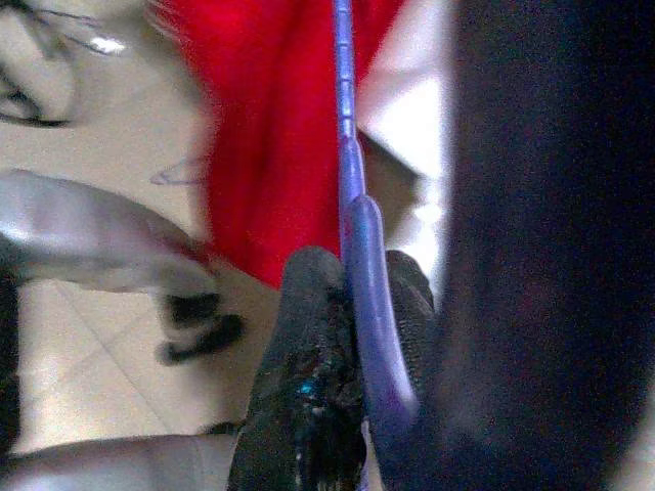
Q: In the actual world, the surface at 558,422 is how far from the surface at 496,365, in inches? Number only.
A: 0.6
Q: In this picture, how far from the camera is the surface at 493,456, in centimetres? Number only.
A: 6.1
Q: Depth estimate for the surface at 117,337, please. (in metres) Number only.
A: 0.915
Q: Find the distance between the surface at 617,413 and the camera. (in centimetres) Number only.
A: 7.2
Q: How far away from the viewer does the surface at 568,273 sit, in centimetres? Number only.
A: 10.1
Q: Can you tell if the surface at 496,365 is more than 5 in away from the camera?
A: no
